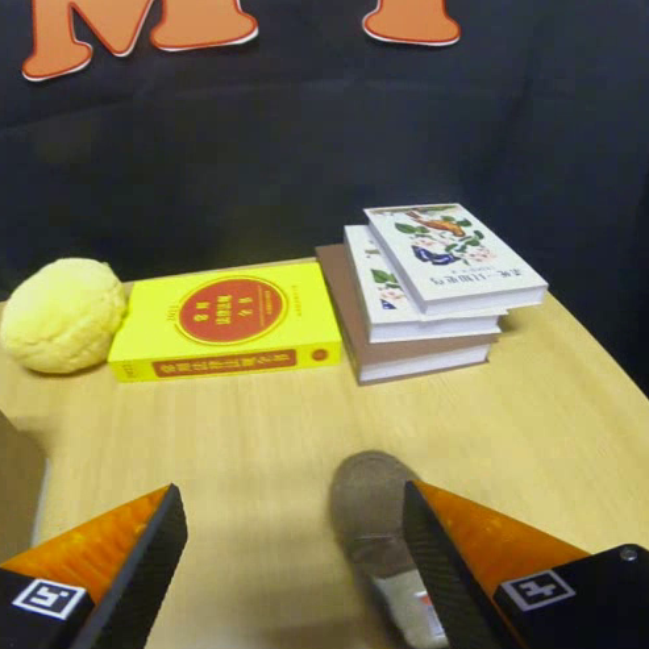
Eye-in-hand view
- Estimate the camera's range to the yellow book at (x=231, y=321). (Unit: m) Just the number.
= 0.481
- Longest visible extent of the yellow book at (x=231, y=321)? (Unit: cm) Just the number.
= 25.3
